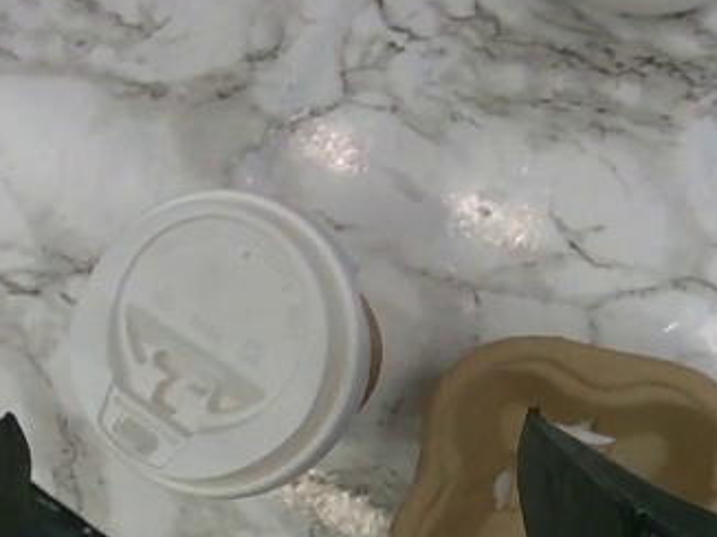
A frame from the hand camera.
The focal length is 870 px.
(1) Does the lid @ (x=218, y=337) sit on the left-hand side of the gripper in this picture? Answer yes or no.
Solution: Yes
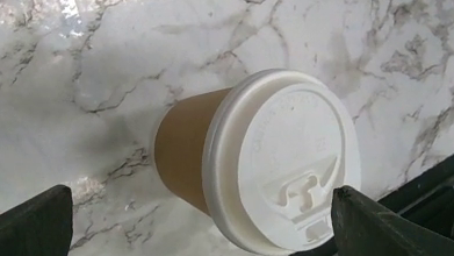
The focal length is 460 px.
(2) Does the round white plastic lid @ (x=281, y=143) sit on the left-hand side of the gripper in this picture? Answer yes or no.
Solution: No
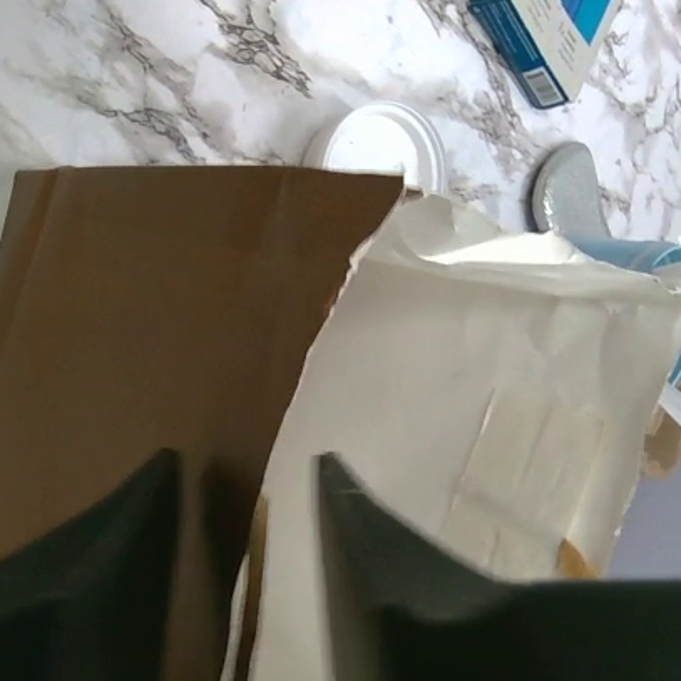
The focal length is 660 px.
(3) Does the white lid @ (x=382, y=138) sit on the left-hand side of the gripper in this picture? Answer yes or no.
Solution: No
